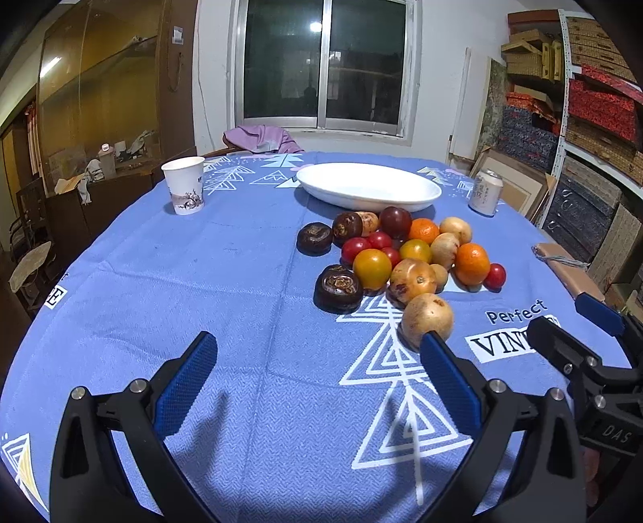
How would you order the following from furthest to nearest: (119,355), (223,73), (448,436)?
(223,73), (119,355), (448,436)

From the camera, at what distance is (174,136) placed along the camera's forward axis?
1039 mm

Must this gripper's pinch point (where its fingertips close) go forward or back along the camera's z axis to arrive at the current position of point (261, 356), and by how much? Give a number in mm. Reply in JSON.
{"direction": "forward", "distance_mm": 41}

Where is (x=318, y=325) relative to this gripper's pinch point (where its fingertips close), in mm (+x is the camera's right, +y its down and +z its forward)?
(1, 15, 70)

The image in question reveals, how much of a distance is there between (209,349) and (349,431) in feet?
0.320

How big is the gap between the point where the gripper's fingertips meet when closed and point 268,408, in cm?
6.6

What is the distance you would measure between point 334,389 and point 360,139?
60.54 inches

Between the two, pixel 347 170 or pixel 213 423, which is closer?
pixel 213 423

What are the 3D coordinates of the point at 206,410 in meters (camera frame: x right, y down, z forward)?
(-0.073, 0.096, 0.130)

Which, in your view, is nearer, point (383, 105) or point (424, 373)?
point (424, 373)

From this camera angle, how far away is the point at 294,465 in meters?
0.108

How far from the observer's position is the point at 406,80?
1207mm

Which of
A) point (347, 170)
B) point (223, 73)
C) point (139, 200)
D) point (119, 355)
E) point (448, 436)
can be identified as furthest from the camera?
point (223, 73)

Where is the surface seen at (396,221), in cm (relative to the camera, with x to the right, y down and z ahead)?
(8.9, -4.9, 26.8)

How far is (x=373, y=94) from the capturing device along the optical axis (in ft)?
4.284

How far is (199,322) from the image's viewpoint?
192 millimetres

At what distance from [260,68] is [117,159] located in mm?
1077

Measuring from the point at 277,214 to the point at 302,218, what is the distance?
4.1 centimetres

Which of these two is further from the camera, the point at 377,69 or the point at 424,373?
the point at 377,69

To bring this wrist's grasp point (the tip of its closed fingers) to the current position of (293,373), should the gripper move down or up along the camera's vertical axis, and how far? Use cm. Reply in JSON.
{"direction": "down", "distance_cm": 4.1}

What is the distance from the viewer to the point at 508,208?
463 mm

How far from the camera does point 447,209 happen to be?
0.425 meters

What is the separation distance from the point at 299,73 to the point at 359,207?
146.0 centimetres

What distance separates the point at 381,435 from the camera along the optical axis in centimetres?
12.3

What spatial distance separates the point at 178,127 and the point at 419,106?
1.449 metres

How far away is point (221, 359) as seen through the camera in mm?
165

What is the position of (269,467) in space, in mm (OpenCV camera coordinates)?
(-28, 117, 106)
